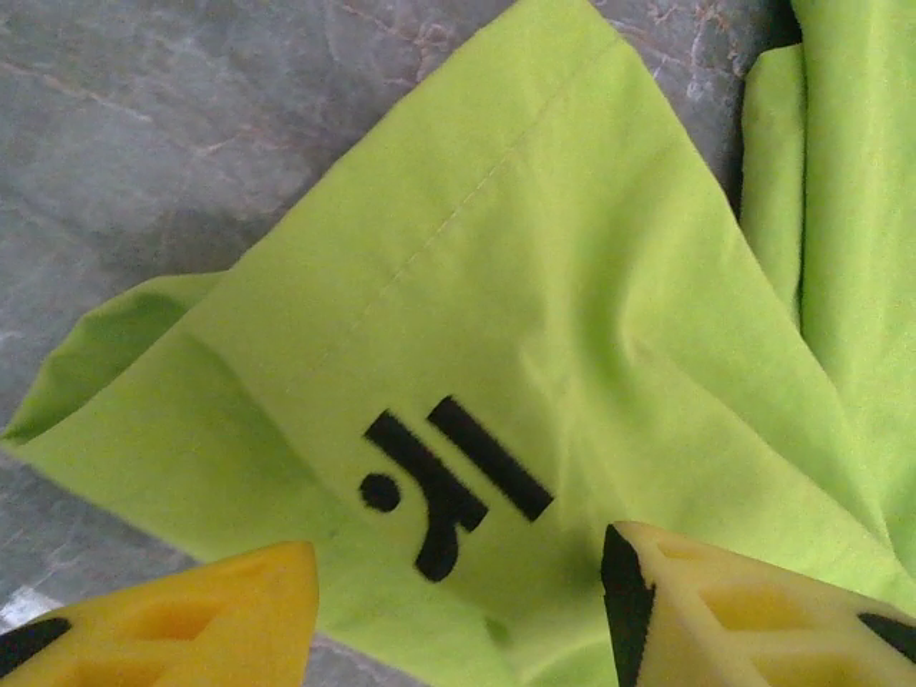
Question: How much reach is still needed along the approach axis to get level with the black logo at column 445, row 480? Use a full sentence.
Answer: Counting only the direction the gripper points, the black logo at column 445, row 480 is ahead of the jaw tips by 0.5 in.

